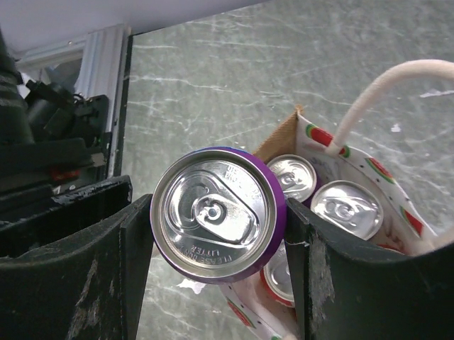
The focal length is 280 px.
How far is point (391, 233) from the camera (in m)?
0.255
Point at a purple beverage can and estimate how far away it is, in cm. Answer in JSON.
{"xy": [295, 173], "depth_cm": 28.0}
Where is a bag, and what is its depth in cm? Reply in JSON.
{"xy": [406, 233], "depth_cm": 23.6}
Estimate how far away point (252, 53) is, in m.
0.504
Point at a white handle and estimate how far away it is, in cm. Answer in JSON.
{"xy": [430, 67], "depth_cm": 15.1}
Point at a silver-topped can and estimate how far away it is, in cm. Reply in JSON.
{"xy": [218, 209], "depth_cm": 11.9}
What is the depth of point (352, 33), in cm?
47.1
